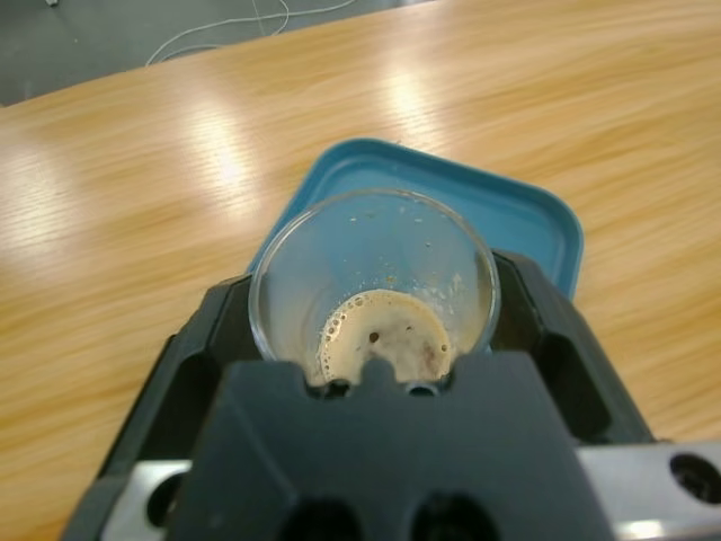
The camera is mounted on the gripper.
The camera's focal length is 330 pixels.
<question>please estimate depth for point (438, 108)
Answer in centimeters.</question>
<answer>~25.0 cm</answer>
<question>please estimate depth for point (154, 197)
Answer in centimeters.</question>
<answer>~22.8 cm</answer>
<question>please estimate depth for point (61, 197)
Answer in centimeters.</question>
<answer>~23.1 cm</answer>
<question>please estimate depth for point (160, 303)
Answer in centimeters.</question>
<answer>~19.8 cm</answer>
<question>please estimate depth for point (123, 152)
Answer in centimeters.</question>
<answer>~24.5 cm</answer>
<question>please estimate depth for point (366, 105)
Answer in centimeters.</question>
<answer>~25.4 cm</answer>
